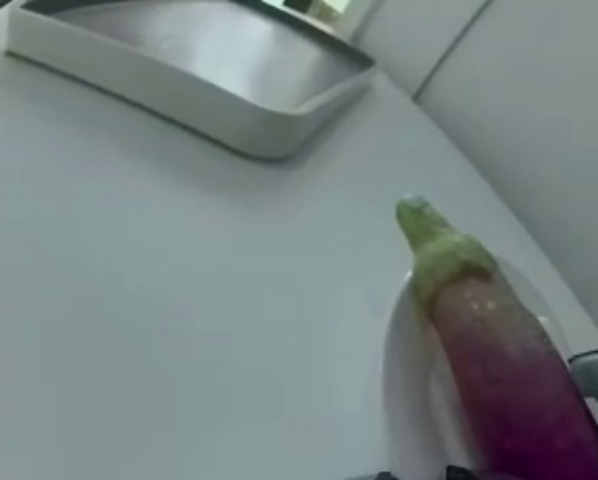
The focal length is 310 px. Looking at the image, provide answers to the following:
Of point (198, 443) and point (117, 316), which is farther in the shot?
point (117, 316)

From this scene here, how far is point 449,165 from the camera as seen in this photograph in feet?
1.231

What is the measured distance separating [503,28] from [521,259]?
1.597 ft

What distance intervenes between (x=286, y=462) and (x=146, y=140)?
189 millimetres

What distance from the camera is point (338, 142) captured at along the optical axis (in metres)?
0.282

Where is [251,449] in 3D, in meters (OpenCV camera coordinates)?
(-0.020, 0.068, 0.095)

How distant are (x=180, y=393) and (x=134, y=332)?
0.094ft

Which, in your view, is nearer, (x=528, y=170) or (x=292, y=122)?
(x=292, y=122)

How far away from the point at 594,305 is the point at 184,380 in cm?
56.3

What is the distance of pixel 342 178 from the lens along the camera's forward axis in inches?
9.50

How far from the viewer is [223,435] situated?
0.317ft

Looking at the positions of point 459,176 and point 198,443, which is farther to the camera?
point 459,176

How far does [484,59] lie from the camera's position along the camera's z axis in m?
0.512

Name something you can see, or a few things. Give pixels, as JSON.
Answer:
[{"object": "eggplant", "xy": [521, 391]}]

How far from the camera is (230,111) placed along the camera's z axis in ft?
0.669

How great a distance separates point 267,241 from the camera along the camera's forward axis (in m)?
0.168

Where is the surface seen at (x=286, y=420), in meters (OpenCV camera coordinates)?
(-0.008, 0.064, 0.106)

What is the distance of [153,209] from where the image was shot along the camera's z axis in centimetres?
16.0
